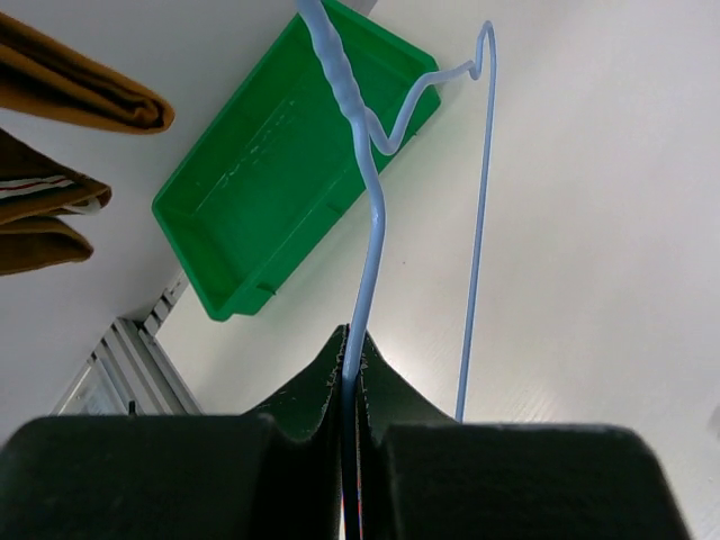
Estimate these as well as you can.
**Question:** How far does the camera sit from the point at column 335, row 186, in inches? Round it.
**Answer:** It's 18 inches away.

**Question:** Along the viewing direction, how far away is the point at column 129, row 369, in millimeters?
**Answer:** Approximately 647 millimeters.

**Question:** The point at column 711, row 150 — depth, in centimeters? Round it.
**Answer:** Its depth is about 35 centimeters.

